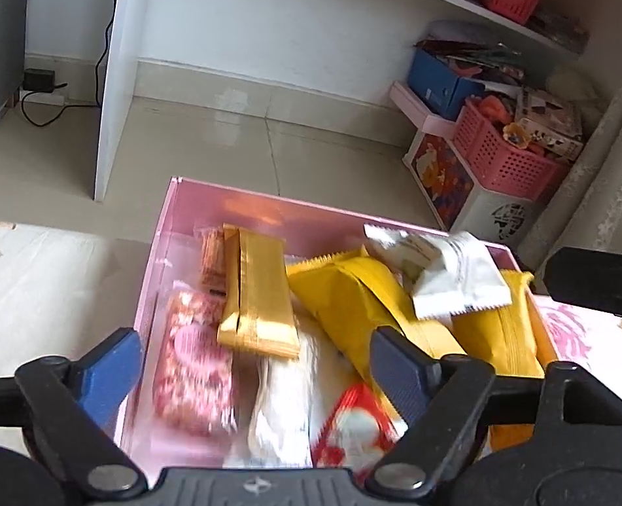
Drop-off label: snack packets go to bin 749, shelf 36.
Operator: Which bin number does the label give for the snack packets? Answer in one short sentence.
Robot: The label gives bin 749 for the snack packets.
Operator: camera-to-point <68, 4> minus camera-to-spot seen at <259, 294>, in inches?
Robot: Approximately 22.1 in.
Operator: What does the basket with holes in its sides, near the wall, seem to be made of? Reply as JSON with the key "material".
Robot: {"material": "plastic"}
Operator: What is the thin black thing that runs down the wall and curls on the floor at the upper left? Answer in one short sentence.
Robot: It is an electrical cable.
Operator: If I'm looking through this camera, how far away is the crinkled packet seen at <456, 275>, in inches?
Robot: Its depth is about 10.3 in.
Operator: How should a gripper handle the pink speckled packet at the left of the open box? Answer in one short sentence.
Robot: Grip it gently by its sides so that the contents aren't crushed.
